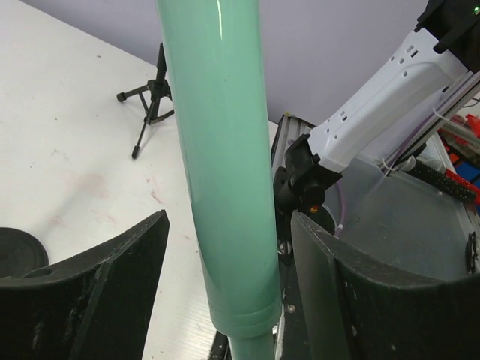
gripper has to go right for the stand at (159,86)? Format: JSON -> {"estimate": false}
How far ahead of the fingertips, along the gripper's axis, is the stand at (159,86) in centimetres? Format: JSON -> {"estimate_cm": 36.3}
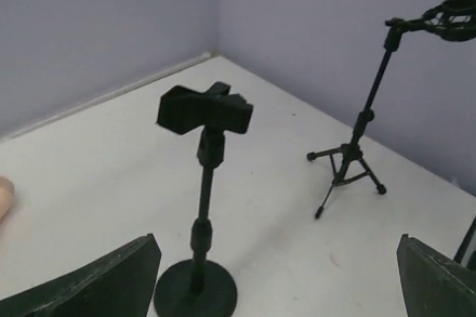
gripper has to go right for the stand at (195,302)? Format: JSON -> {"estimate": false}
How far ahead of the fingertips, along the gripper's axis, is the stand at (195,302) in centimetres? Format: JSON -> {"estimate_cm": 16.3}
